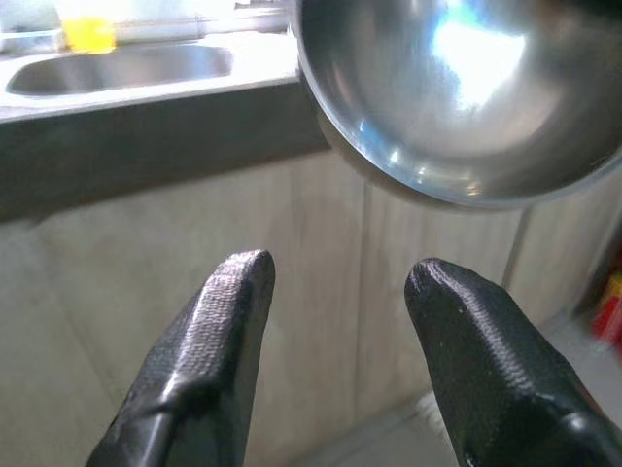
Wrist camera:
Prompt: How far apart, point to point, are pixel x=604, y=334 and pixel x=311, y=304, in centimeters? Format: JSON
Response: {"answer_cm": 94.8}

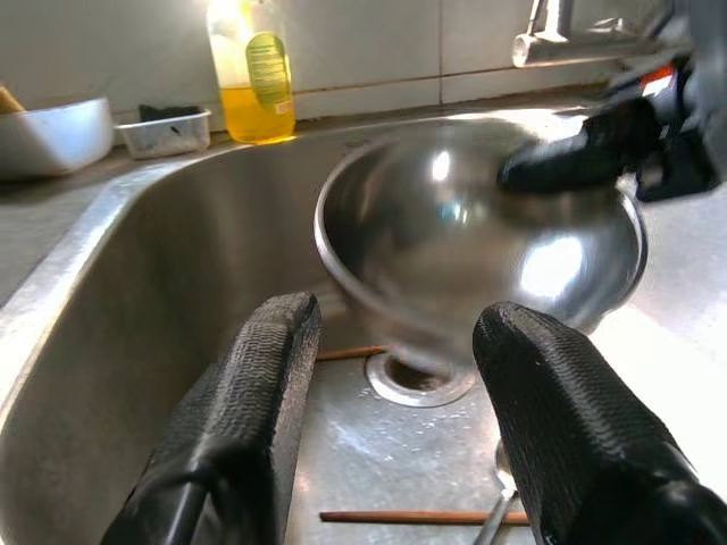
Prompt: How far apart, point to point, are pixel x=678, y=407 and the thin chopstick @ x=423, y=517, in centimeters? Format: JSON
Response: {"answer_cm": 21.2}

